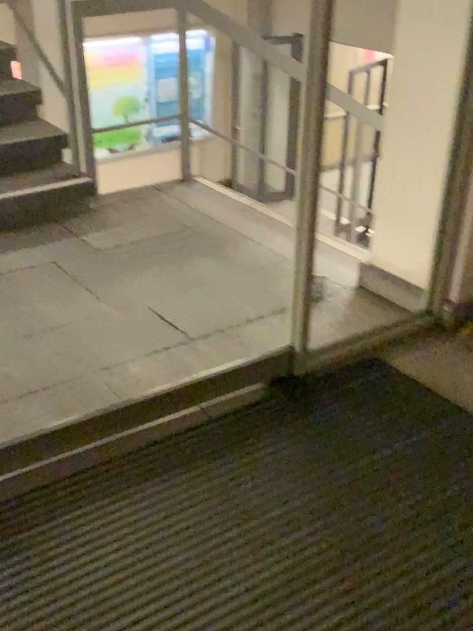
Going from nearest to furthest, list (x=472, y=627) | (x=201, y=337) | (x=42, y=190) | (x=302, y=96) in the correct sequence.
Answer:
(x=472, y=627) → (x=302, y=96) → (x=201, y=337) → (x=42, y=190)

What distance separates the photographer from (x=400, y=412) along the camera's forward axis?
99.0 inches

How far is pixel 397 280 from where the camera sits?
124 inches

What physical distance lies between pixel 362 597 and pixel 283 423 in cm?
70

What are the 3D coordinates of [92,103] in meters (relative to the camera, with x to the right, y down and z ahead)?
(-0.72, -1.05, 3.98)

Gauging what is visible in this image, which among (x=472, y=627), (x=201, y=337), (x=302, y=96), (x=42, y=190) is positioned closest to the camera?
(x=472, y=627)

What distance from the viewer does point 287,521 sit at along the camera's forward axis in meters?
2.06

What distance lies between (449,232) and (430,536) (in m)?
1.29

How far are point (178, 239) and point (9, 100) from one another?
4.18 feet

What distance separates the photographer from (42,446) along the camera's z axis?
90.5 inches

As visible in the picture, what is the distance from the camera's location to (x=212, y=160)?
441cm

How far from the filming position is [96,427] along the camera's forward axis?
237 cm

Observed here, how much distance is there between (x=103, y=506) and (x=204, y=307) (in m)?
1.18

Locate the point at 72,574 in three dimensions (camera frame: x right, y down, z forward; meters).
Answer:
(-0.39, 0.62, 1.88)

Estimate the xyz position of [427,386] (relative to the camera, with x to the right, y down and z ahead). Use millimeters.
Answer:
(625, 233, 2650)

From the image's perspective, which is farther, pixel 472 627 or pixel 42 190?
pixel 42 190

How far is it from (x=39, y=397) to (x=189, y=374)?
505 millimetres

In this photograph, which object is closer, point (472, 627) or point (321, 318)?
point (472, 627)

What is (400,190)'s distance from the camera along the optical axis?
3013 millimetres

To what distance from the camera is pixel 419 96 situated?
284 centimetres

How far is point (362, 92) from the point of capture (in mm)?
3219

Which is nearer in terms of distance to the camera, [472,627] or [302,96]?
[472,627]

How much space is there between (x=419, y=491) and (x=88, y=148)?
264 centimetres
